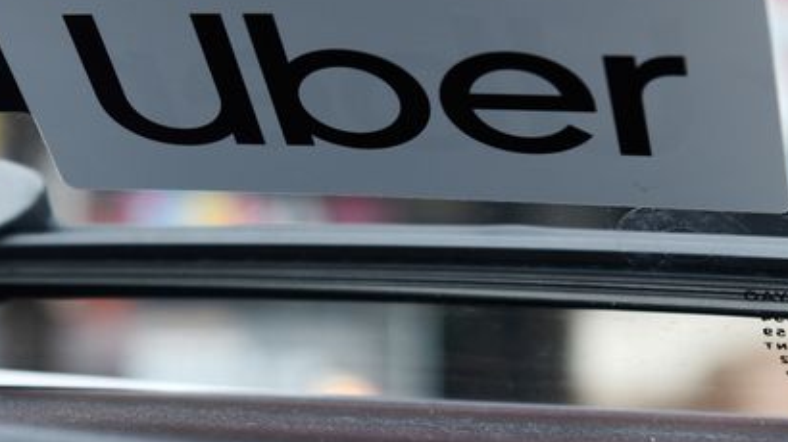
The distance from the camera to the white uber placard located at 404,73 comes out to 45.3cm.
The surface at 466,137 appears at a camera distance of 45.5cm.
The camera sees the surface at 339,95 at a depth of 45.8cm.
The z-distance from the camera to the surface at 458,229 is 47.1cm.
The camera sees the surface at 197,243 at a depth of 47.7cm.
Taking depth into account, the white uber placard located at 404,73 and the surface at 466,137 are 1.7cm apart.
